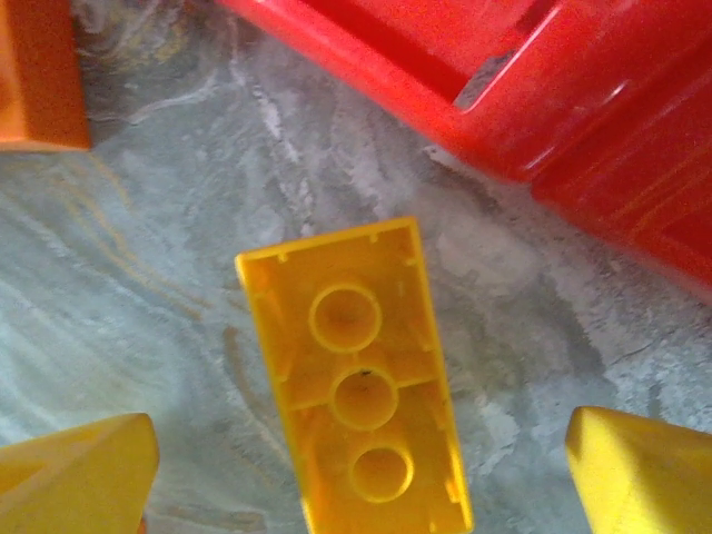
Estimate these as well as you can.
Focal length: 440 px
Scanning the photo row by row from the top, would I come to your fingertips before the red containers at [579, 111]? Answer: no
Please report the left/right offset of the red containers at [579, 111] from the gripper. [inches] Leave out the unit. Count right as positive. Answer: 1.1
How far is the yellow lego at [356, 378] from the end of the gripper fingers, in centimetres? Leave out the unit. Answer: 1.3
